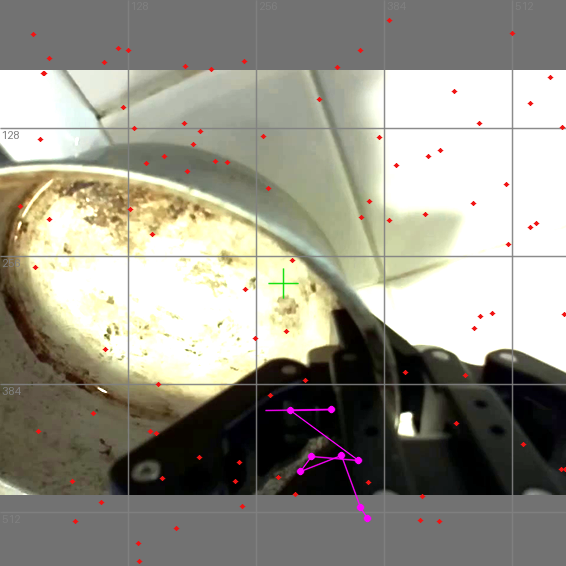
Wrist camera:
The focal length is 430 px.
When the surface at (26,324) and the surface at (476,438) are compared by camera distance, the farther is the surface at (26,324).
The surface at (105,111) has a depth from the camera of 16.0cm.
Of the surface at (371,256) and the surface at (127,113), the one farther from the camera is the surface at (371,256).
